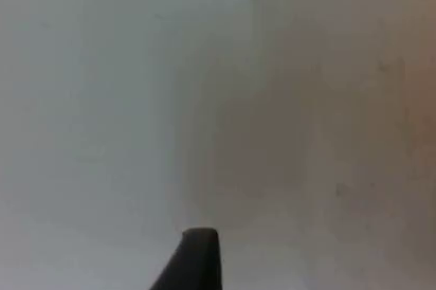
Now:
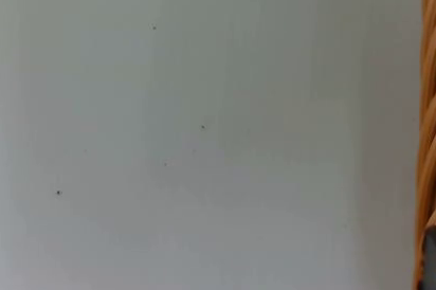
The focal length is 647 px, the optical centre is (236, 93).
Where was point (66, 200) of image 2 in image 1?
out of view
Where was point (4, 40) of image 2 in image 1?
out of view
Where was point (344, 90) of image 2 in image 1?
out of view
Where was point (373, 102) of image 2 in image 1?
out of view
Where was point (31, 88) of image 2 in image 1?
out of view
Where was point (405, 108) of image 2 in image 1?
out of view
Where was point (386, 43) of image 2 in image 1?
out of view
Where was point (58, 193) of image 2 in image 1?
out of view
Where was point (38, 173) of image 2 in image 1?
out of view
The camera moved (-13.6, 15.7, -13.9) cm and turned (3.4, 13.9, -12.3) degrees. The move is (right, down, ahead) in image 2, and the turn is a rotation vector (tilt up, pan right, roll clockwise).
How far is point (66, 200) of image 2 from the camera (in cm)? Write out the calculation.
In image 1: out of view, so can't triangulate
Depth by eye ≈ 23.1 cm
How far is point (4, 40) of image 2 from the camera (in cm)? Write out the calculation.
In image 1: out of view, so can't triangulate
Depth by eye ≈ 22.3 cm
